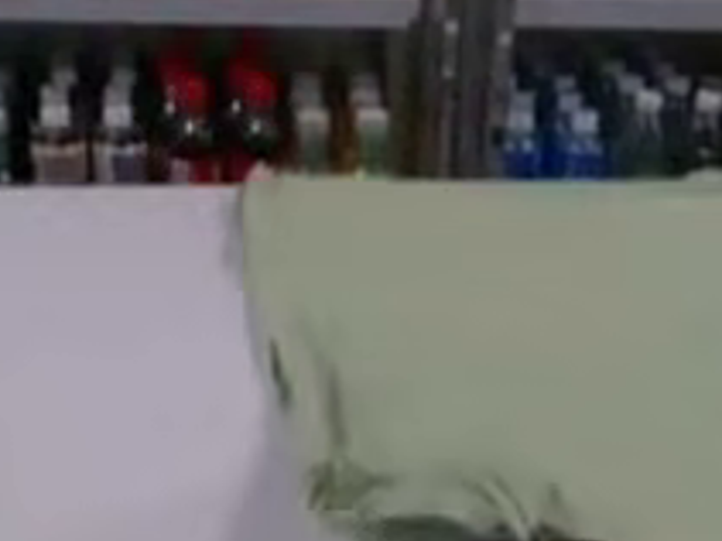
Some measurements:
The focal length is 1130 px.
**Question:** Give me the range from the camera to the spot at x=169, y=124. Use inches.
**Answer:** 51.6 inches

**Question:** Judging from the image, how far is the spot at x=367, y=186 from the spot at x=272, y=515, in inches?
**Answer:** 10.4 inches

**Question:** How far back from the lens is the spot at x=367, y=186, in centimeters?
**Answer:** 61.1 centimeters

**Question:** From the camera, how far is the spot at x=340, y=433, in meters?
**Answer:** 0.420 meters

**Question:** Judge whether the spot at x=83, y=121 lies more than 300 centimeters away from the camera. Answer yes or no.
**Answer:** no

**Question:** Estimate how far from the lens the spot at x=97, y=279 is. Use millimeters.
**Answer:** 516 millimeters

